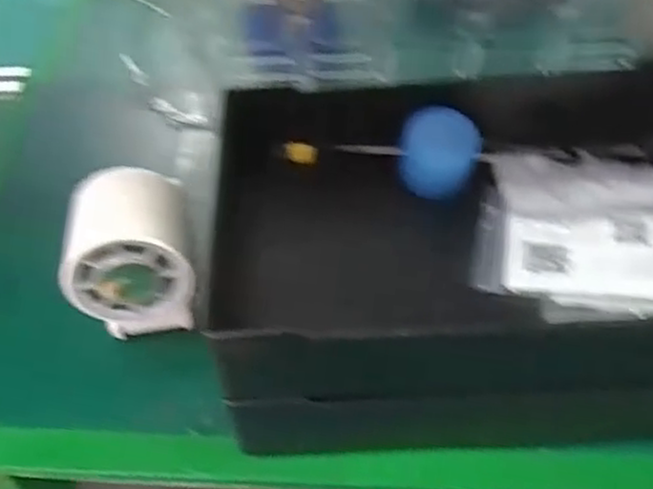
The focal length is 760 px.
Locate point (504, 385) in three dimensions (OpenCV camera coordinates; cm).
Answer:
(8.3, 6.6, 36.1)

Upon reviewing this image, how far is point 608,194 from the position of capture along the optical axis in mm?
397

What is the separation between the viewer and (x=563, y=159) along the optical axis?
417 millimetres

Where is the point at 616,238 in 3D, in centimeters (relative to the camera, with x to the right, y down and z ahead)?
(14.1, -0.3, 37.8)

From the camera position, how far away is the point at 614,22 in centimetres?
40.2

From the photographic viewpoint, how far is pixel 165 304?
0.391 m

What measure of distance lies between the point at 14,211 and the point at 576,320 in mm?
359

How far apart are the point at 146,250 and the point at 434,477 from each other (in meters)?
0.189

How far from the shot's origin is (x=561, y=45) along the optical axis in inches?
16.09

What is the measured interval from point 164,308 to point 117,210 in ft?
0.185

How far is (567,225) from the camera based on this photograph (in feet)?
1.271

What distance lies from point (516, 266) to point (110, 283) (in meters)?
0.200

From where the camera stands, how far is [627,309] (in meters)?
0.353

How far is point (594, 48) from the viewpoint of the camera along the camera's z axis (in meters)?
0.407

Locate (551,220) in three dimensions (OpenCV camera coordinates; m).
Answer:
(0.113, -0.012, 0.390)

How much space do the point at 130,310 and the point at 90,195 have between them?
0.205 ft

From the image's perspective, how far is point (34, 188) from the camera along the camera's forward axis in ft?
1.718

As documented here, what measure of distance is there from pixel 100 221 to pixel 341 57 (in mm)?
160
